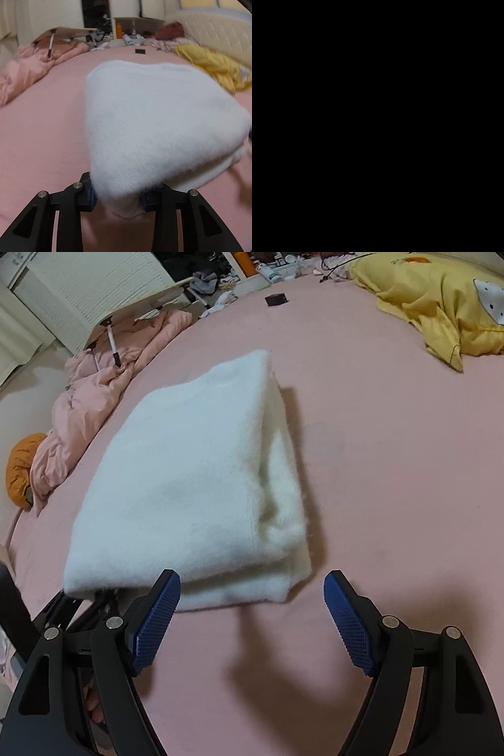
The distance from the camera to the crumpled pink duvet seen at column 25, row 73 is 36 centimetres.
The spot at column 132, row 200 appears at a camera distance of 7 centimetres.
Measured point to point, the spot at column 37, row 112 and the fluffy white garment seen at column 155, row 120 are 28 centimetres apart.
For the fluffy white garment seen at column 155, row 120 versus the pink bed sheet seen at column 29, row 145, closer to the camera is the fluffy white garment.
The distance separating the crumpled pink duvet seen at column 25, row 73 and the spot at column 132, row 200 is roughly 61 centimetres.
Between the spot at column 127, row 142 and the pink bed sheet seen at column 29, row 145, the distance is 19 centimetres.
